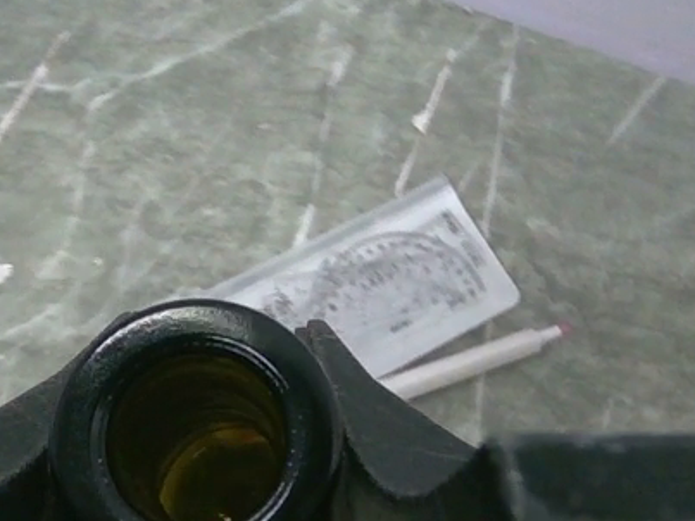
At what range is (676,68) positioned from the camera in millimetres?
471

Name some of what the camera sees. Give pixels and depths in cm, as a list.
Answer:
- pen (476, 357): 39.1 cm
- printed card (381, 287): 40.0 cm

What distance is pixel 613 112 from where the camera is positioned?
463mm

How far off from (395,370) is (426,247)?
69 mm

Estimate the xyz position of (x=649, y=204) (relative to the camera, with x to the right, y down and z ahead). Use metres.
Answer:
(0.168, -0.032, 0.443)

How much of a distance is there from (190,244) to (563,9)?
262 mm

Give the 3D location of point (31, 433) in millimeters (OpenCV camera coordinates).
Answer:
(-38, 21, 85)

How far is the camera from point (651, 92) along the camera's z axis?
0.472m

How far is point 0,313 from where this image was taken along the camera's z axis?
1.222 ft

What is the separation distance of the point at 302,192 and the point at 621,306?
0.594ft

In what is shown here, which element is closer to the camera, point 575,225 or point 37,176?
point 37,176

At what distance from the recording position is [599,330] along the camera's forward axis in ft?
1.352

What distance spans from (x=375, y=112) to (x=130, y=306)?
181 millimetres

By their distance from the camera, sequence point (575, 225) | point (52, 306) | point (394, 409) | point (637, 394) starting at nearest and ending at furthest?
point (394, 409), point (52, 306), point (637, 394), point (575, 225)

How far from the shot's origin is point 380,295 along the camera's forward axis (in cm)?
39.9

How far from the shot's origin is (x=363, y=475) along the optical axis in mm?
75

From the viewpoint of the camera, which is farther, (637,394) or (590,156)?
(590,156)

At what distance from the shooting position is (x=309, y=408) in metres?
0.085
